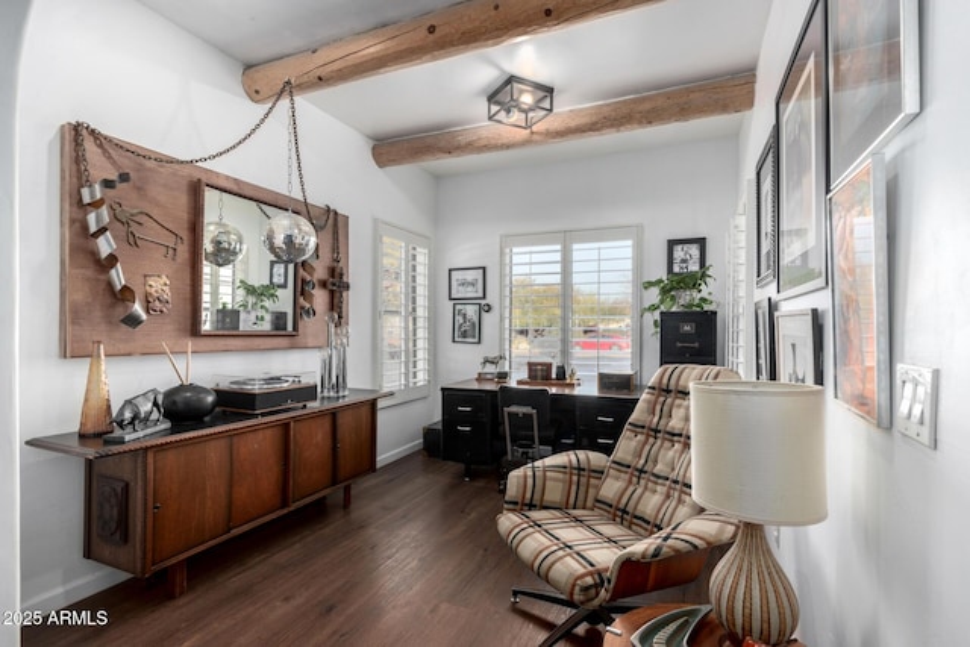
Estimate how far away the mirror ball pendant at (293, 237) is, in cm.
268.8
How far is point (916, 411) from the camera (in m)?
0.801
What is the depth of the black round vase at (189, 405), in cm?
243.0
